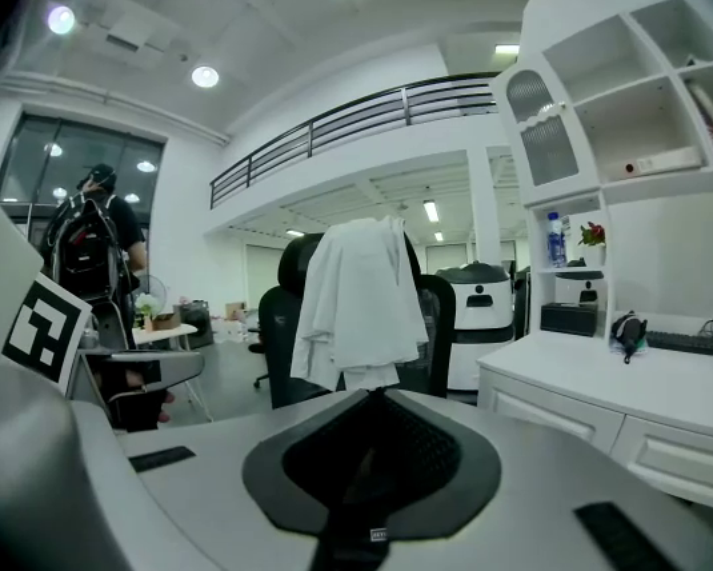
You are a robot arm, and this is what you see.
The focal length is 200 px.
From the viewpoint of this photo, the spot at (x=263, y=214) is 339 centimetres away.
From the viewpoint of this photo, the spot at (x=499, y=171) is 215 centimetres away.
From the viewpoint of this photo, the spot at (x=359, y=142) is 220 centimetres away.
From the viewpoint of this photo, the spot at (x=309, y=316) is 45 centimetres away.
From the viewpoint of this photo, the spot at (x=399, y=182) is 289 centimetres away.
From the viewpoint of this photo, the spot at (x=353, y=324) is 41 centimetres away.
